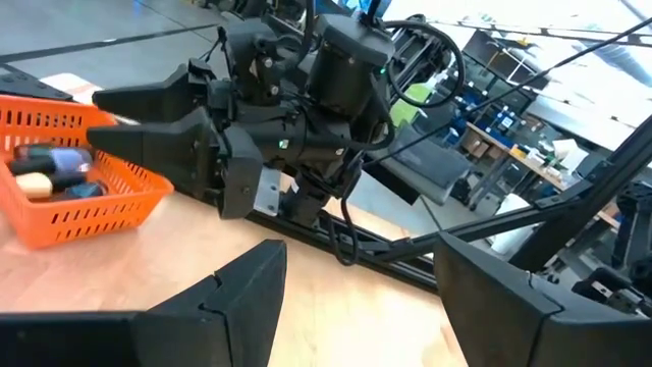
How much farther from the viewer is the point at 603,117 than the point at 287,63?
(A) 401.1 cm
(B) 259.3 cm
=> A
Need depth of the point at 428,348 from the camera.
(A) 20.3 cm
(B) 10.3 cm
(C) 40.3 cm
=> C
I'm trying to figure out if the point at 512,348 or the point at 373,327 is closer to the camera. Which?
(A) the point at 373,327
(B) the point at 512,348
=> B
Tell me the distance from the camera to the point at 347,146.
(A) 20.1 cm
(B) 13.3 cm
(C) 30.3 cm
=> C
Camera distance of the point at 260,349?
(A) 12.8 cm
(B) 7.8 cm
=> B
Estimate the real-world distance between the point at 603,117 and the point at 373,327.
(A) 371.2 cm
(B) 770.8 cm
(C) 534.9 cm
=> C
